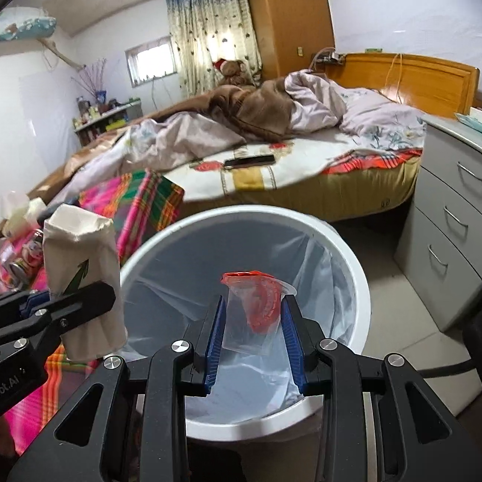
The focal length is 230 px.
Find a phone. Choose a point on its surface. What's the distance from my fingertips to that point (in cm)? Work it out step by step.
Where the fingertips would meet: at (251, 309), depth: about 12.9 cm
Phone: at (266, 159), depth: about 65.9 cm
Ahead = object depth - fingertip depth = 65.9 - 12.9 = 53.0 cm
Right of the fingertips: about 5.1 cm
Down from the fingertips: about -29.9 cm
Total distance = sqrt(ahead^2 + right^2 + down^2) = sqrt(53.0^2 + 5.1^2 + (-29.9)^2) = 61.1 cm
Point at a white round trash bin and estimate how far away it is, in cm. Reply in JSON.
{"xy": [172, 278], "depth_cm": 26.8}
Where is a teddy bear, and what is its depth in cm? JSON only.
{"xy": [233, 72], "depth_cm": 191.1}
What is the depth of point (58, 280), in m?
0.087
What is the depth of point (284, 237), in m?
0.256
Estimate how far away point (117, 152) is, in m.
0.615
